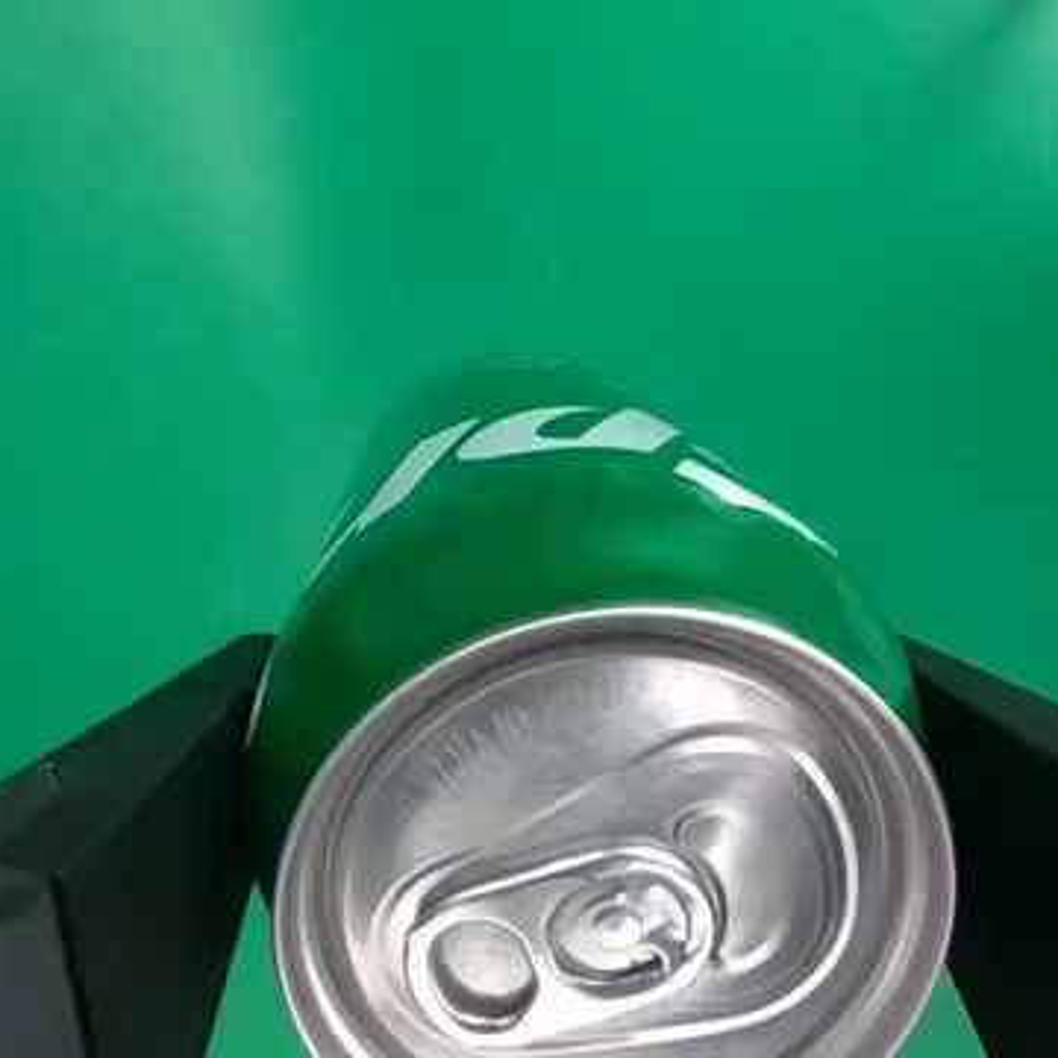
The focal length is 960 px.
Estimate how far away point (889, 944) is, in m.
0.082
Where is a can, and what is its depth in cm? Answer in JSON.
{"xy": [598, 794], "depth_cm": 7.8}
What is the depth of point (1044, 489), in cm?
27.2
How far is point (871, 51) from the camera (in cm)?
30.0
